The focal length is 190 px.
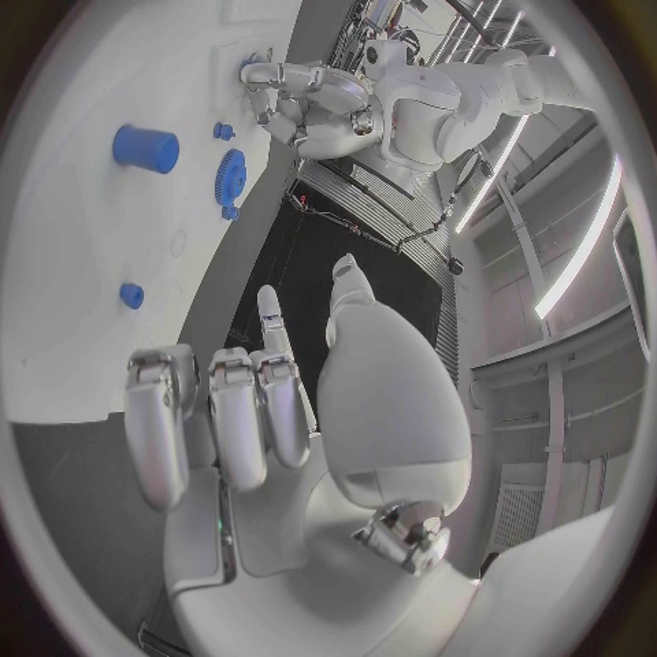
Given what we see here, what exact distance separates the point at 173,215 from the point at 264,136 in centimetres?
21.1

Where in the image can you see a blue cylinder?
(145, 145)

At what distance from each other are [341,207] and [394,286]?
0.529m

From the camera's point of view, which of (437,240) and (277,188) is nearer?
(277,188)

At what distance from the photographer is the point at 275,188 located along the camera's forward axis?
47.1 centimetres

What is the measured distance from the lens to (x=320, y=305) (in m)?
0.961

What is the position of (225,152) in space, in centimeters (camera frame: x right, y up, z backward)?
(-11.2, 16.2, -15.7)

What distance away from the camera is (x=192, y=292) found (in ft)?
0.682

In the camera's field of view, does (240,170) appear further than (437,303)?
No

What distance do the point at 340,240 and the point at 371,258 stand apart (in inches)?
8.73

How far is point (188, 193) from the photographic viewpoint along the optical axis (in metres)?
0.129

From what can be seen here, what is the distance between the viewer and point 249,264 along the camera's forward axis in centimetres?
51.8

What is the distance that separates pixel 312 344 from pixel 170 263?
0.801m

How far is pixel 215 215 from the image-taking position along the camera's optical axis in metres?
0.201

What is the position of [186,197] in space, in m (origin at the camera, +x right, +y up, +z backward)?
(-0.129, 0.100, -0.130)

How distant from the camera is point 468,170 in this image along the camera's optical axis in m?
0.519

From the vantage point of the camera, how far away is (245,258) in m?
0.440

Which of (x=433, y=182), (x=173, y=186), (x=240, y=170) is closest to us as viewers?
(x=173, y=186)
